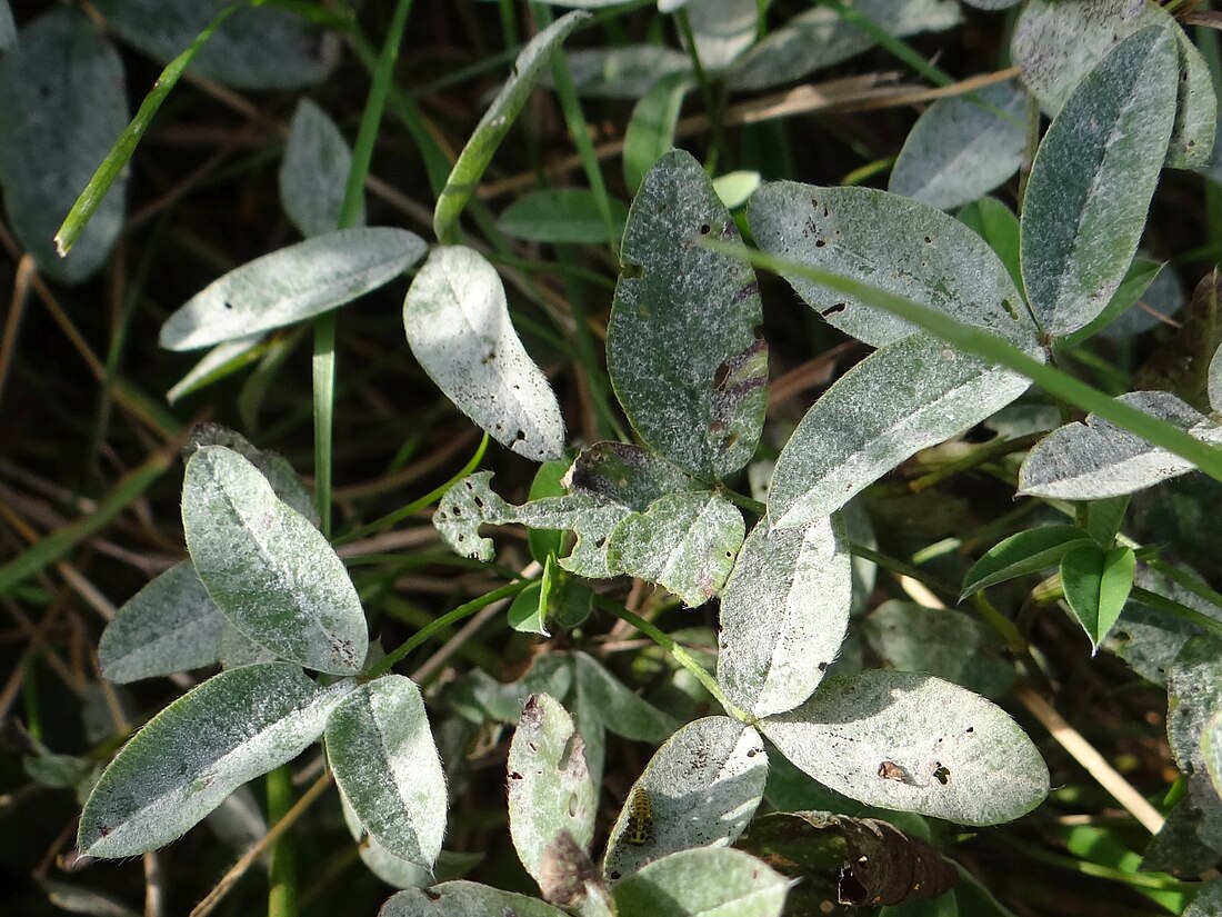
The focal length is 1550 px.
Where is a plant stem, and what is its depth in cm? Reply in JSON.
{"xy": [443, 625], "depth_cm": 19.0}
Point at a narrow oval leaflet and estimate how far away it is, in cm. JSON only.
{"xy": [688, 326], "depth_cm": 18.1}
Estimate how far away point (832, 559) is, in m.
0.174
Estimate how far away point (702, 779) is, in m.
0.176
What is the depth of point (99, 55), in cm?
24.6
